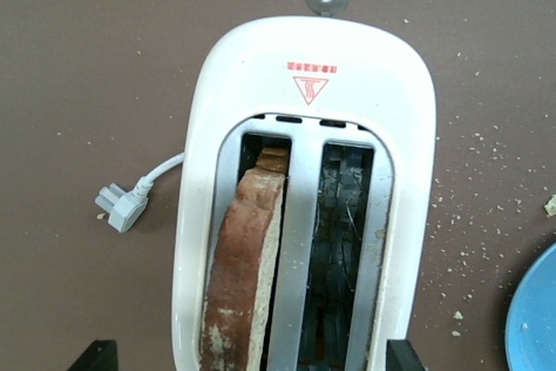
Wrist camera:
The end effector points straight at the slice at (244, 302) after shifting 3 mm left and 17 mm up.
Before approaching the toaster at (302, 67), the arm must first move 20 mm right and 110 mm up.
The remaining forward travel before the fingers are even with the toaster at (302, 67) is 65 mm.
